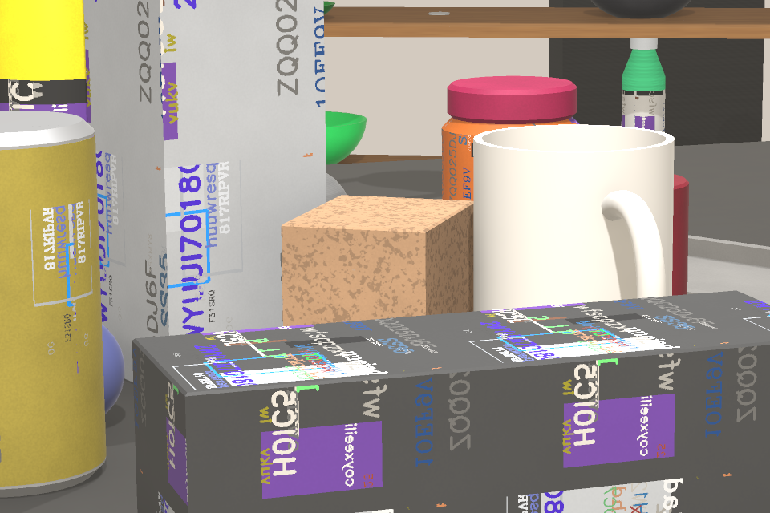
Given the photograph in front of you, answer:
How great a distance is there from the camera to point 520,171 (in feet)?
2.684

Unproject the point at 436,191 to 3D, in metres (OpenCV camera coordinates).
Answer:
(0.031, -0.038, 1.359)

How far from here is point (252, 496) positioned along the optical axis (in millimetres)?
621

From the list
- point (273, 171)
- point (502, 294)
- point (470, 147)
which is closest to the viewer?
point (502, 294)

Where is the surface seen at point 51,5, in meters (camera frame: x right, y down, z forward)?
(-0.137, -0.104, 0.939)

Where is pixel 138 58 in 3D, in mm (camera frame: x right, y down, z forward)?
(-94, -75, 870)

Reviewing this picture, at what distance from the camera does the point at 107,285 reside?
916 millimetres

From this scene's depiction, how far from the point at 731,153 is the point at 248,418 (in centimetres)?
92.9

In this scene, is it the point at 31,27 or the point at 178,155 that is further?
the point at 31,27

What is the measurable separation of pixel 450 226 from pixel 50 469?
0.623 feet

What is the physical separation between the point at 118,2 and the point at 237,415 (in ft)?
1.004

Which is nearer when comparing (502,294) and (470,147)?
(502,294)

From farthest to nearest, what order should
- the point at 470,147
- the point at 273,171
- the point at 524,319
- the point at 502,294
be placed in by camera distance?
1. the point at 470,147
2. the point at 273,171
3. the point at 502,294
4. the point at 524,319

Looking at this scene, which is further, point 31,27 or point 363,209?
point 31,27

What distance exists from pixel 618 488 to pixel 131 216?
30.0 centimetres

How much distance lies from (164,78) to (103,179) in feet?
0.228

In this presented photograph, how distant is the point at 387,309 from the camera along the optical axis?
840mm

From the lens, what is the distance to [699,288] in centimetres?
106.3

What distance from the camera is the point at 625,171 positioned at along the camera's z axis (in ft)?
2.672

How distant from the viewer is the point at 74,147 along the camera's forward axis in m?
0.747

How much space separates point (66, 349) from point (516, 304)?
0.559 ft

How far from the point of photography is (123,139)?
0.889m

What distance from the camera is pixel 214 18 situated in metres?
0.864
